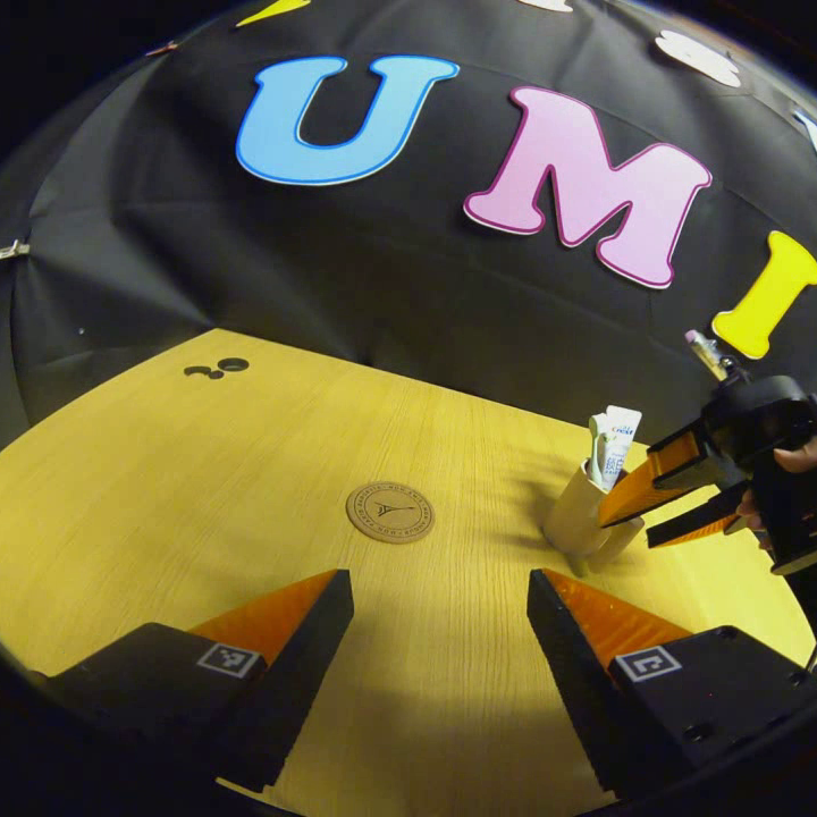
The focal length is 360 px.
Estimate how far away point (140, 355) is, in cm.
50.8
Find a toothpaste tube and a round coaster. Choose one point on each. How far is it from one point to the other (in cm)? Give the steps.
Toothpaste tube: pixel (615, 441), depth ≈ 35.9 cm
Round coaster: pixel (390, 512), depth ≈ 34.8 cm
Difference in the image plane ≈ 24.9 cm
Depth difference = 35.9 − 34.8 = 1.1 cm
Distance = √(difference in the image plane² + depth difference²) = √(24.9² + 1.1²) = 24.9 cm
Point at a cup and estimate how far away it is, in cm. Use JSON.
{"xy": [570, 518], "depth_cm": 35.1}
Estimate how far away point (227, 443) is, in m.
0.360
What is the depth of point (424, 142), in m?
0.371
